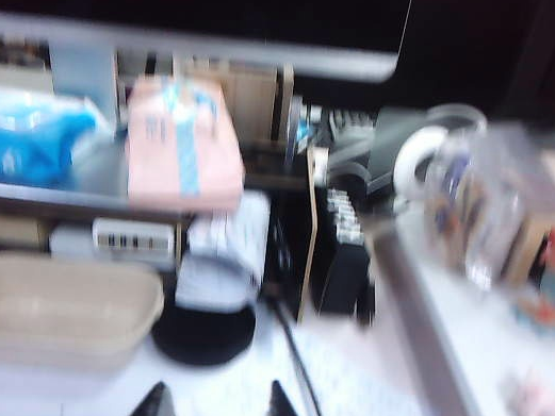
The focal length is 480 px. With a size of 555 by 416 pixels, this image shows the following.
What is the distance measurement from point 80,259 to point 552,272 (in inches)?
17.00

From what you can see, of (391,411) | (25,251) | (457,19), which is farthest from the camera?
(457,19)

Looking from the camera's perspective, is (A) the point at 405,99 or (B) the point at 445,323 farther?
(A) the point at 405,99

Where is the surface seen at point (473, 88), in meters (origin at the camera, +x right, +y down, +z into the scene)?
(0.250, -0.152, 0.622)

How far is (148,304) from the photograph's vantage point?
18.30 inches

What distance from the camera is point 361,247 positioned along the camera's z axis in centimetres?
48.9

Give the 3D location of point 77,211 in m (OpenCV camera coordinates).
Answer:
(-0.188, 0.003, 0.454)

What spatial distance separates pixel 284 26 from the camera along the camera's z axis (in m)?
0.445

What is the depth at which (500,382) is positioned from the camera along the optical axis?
0.383 m

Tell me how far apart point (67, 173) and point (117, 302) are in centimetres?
13.7

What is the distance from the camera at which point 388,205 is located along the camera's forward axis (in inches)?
25.53

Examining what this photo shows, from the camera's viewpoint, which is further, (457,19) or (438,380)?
(457,19)

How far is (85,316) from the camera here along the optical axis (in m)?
0.472

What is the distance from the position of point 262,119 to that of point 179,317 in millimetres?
286

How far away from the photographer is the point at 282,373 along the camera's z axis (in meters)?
0.441

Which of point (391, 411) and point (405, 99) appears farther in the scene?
point (405, 99)

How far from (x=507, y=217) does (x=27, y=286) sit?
1.534 feet

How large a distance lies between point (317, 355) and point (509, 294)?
0.197 m

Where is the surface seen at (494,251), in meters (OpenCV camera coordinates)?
(0.211, 0.042, 0.478)

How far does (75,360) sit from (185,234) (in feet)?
0.474

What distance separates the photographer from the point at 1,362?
415mm

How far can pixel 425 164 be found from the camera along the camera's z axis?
573 millimetres

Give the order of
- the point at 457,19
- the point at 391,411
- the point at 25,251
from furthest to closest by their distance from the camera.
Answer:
the point at 457,19, the point at 25,251, the point at 391,411
